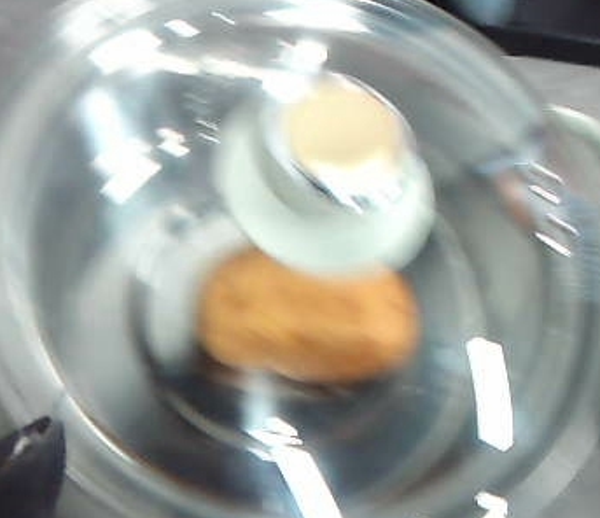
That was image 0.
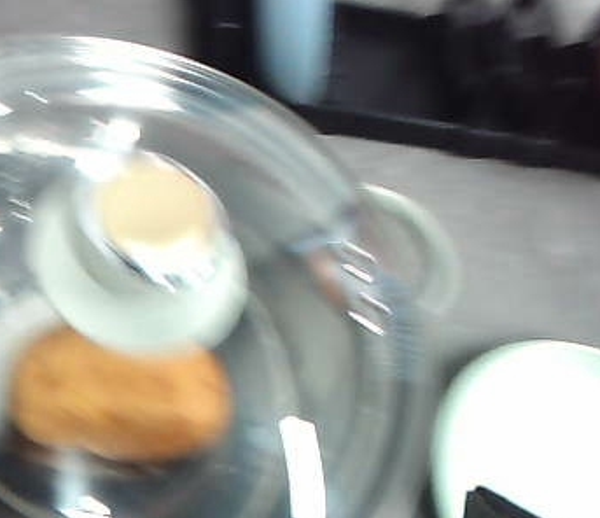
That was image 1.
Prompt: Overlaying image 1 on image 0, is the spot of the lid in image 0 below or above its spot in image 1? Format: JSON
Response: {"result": "above"}

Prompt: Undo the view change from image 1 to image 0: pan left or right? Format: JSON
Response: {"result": "right"}

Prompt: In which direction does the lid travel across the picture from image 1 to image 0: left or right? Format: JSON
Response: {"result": "right"}

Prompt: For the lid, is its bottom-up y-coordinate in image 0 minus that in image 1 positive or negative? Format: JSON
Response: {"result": "positive"}

